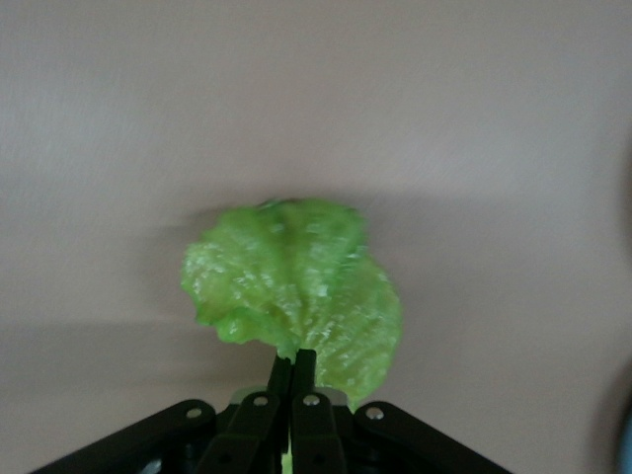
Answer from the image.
Prompt: Give the depth of the spot at pixel (214, 89) relative to the camera. [cm] Answer in JSON.
Response: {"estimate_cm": 18.5}

Prompt: Give the depth of the spot at pixel (511, 270) relative to the camera. [cm] Answer in JSON.
Response: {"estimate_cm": 24.9}

Prompt: Give the depth of the spot at pixel (91, 243) relative to the camera. [cm] Answer in JSON.
Response: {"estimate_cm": 18.1}

Prompt: Give the depth of the spot at pixel (202, 377) relative to the camera. [cm] Answer in JSON.
Response: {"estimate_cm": 20.4}

Prompt: Give the depth of the spot at pixel (540, 191) relative to the camera. [cm] Answer in JSON.
Response: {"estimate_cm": 24.5}

Prompt: Give the depth of the spot at pixel (381, 344) relative to the camera. [cm] Answer in JSON.
Response: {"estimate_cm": 17.5}

Prompt: I need to know: is the spot at pixel (68, 54) over 9.9 cm from the camera? Answer in JSON.
Response: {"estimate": true}

